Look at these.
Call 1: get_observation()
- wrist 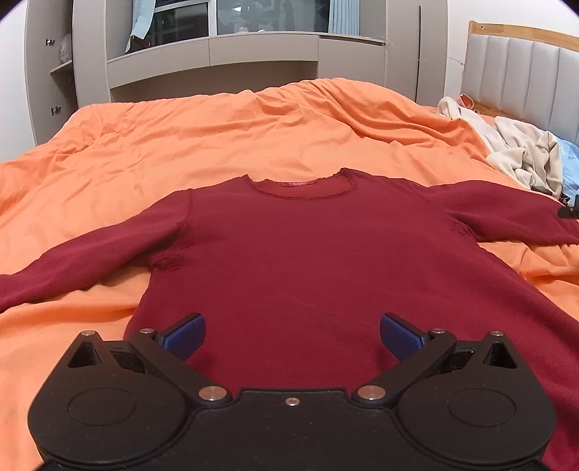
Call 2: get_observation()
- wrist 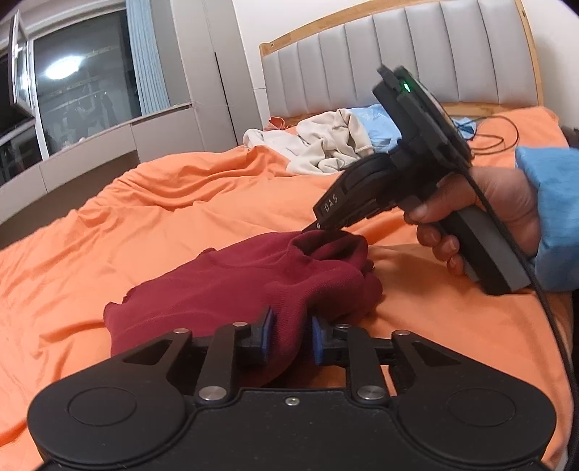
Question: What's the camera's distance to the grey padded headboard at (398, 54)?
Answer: 80.8 cm

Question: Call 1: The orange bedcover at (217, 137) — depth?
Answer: 64.4 cm

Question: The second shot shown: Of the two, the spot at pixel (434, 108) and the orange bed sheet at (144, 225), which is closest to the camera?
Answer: the spot at pixel (434, 108)

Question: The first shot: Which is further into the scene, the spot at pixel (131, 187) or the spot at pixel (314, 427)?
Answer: the spot at pixel (131, 187)

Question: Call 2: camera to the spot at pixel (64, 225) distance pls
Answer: 66.5 cm

